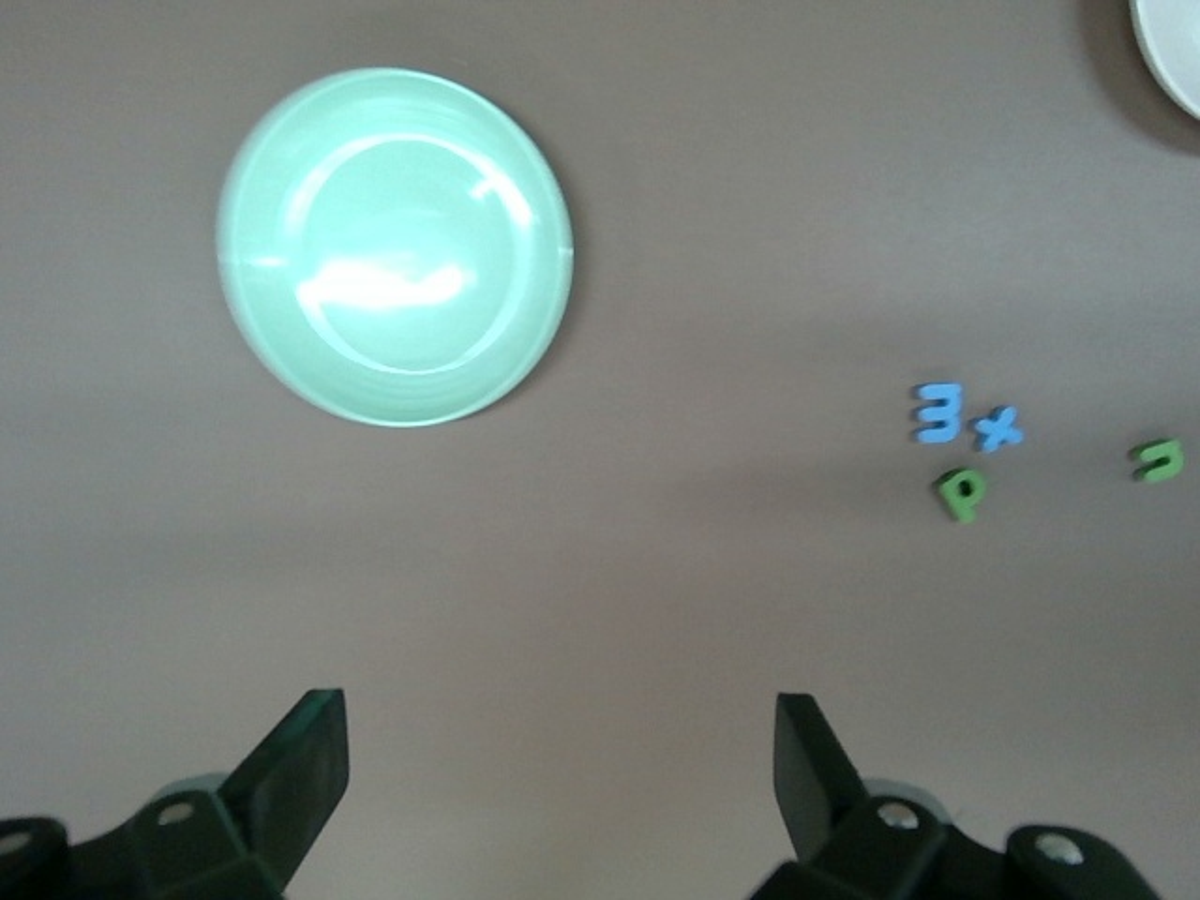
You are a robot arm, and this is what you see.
Determine the physical width of the green plate.
A) 204 mm B) 95 mm
=> A
What's the camera depth reading for the green plate?
A) 433 mm B) 1957 mm C) 921 mm
=> A
